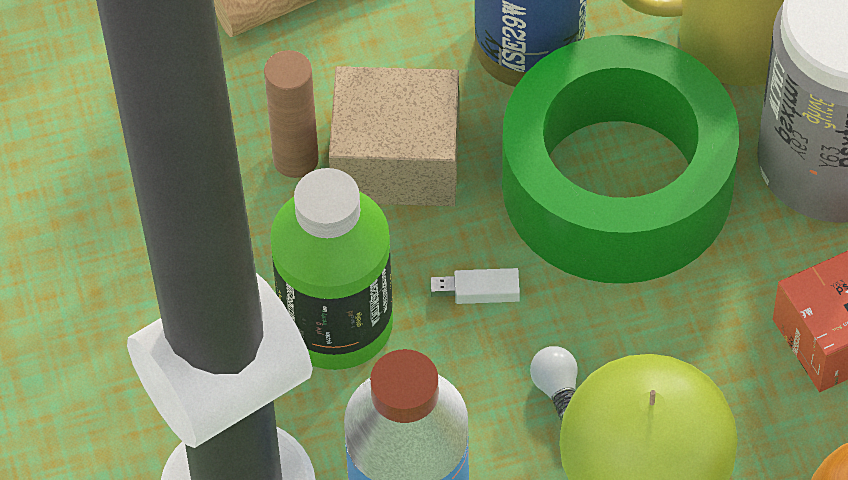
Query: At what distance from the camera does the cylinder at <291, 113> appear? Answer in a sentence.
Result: Looking through the camera, the cylinder at <291, 113> is about 5.2 ft away.
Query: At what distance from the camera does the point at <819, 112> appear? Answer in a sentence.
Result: Looking through the camera, the point at <819, 112> is about 5.0 ft away.
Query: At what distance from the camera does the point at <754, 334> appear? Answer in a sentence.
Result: Looking through the camera, the point at <754, 334> is about 5.2 ft away.
